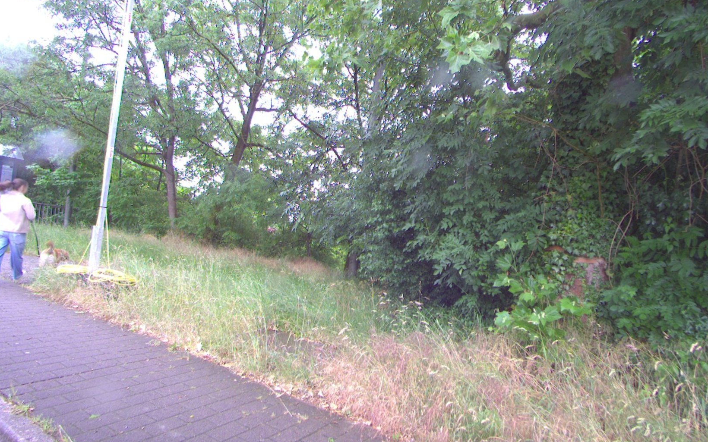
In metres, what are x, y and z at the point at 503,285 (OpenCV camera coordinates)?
(1.40, 0.59, 3.93)

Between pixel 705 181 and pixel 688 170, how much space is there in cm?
21

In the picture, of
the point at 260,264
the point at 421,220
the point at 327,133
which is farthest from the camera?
the point at 260,264

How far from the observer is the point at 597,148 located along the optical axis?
3.78 m

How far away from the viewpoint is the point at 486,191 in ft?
14.9

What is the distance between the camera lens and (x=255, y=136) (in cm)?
1742

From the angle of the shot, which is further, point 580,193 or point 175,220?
point 175,220

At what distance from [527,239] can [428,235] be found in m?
1.16

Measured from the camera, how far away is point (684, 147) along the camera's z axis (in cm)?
352

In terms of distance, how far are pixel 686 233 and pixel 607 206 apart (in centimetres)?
69

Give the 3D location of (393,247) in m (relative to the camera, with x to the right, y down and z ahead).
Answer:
(0.55, 0.36, 5.87)

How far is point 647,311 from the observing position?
3519mm

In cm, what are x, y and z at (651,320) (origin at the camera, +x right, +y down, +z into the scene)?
(255, 82, 351)

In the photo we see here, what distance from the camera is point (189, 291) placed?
6.40 m

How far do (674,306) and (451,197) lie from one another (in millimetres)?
2189

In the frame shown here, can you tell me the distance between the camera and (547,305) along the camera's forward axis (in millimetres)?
3773

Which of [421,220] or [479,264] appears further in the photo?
[421,220]

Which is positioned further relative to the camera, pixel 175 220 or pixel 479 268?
pixel 175 220

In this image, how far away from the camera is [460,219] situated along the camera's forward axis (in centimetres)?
456

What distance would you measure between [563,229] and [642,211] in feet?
2.24

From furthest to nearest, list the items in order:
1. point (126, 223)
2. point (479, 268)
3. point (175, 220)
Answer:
1. point (126, 223)
2. point (175, 220)
3. point (479, 268)

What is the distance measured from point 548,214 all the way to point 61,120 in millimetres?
13758

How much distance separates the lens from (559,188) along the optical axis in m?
4.23
